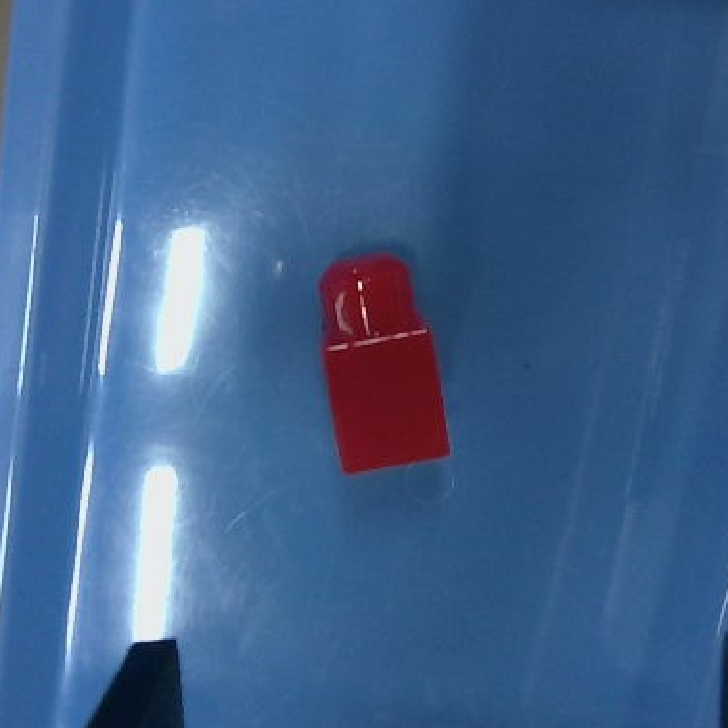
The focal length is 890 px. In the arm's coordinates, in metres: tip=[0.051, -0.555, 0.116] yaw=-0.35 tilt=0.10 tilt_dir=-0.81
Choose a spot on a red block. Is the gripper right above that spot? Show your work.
Red block: at (382, 370)
Where the gripper would land: (383, 452)
Offset right in the image ≈ -0.003 m
Offset up in the image ≈ 0.034 m
Image right, in the arm's axes = (cos(yaw), sin(yaw)) = (cos(-0.35), sin(-0.35)) = (0.939, -0.343)
Image up, in the arm's axes = (-sin(yaw), cos(yaw)) = (0.343, 0.939)
Move = offset right · image right + offset up · image up = -0.003 · (0.939, -0.343) + 0.034 · (0.343, 0.939) = (0.009, 0.033) m
New position = tip + move = (0.051, -0.555) + (0.009, 0.033) = (0.060, -0.522) m
Length of the move = √(0.009² + 0.033²) = 0.034 m
Lined up (within 0.02 m)? 0.034 ≥ 0.02, so no
